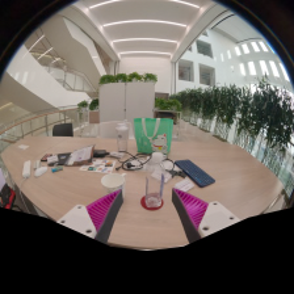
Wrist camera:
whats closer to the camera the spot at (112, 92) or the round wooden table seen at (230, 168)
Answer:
round wooden table seen at (230, 168)
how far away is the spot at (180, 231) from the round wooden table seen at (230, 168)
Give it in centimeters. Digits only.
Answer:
62
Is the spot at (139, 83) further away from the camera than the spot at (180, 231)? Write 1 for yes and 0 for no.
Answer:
1
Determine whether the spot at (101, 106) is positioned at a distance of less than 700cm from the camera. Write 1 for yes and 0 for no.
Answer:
1
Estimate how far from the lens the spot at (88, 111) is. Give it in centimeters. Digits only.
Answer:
310
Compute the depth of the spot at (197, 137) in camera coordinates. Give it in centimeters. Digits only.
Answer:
382
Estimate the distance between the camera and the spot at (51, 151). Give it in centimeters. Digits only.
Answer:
78
